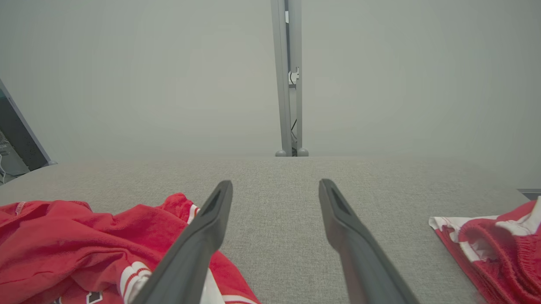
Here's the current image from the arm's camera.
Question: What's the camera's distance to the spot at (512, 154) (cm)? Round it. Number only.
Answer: 64

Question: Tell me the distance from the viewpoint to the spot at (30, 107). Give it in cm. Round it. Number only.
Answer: 74

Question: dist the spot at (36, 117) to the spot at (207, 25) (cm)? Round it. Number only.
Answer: 74

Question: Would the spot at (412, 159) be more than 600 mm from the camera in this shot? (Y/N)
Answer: N

